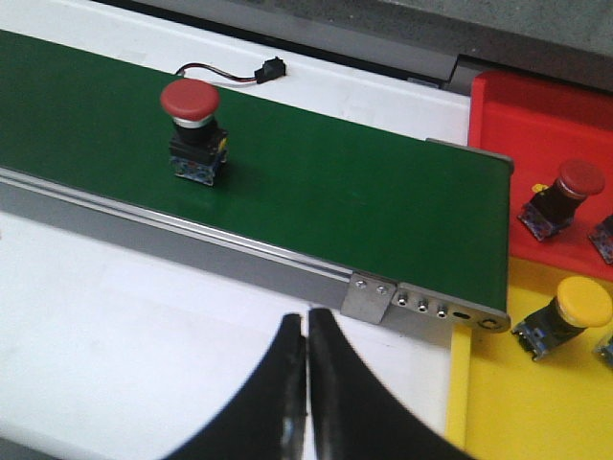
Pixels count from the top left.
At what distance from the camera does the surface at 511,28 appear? About 48.7 centimeters.
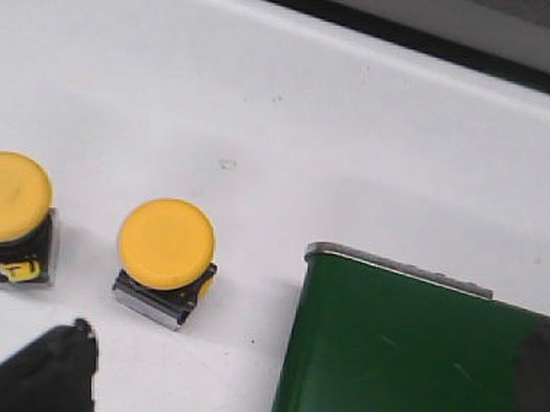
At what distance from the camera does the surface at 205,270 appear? About 28.5 centimeters.
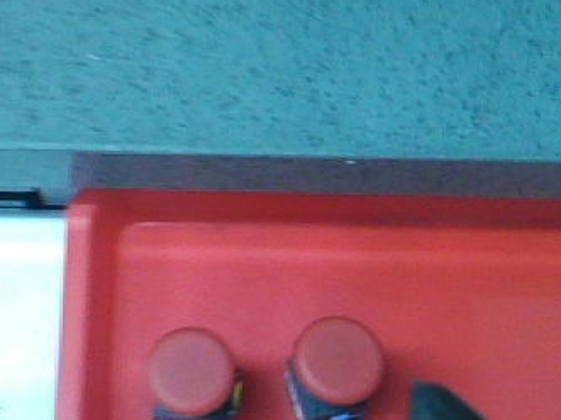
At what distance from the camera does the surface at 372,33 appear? About 39.7 centimeters.
